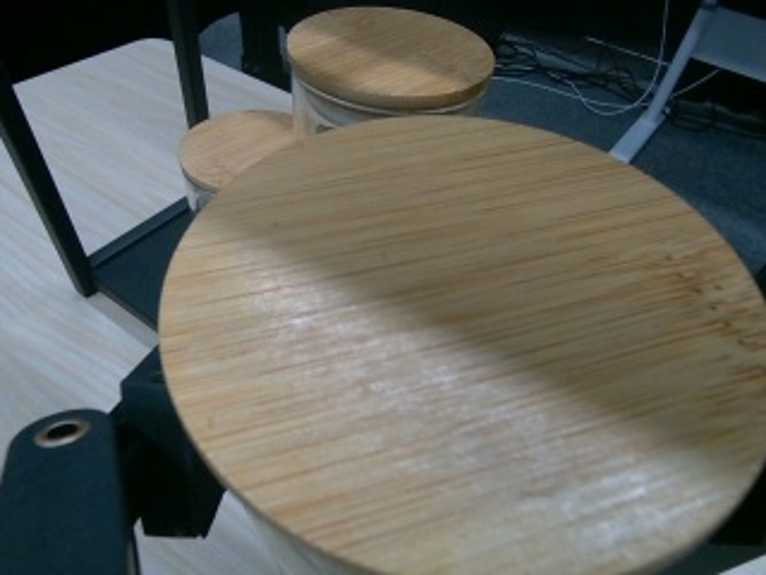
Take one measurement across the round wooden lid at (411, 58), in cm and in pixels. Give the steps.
Actual size ≈ 6.4 cm
Endpoints: (290, 58), (494, 58)
Size in pixels = 494 - 290 = 204 px
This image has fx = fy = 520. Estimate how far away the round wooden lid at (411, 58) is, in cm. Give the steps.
Depth = focal length · actual size / size in pixels = 520 · 6.4 / 204 = 16.3 cm
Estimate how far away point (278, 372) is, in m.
0.063
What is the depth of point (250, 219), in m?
0.079
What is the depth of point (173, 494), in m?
0.080
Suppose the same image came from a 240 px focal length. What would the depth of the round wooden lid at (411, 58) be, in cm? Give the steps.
Depth = focal length · actual size / size in pixels = 240 · 6.4 / 204 = 7.5 cm
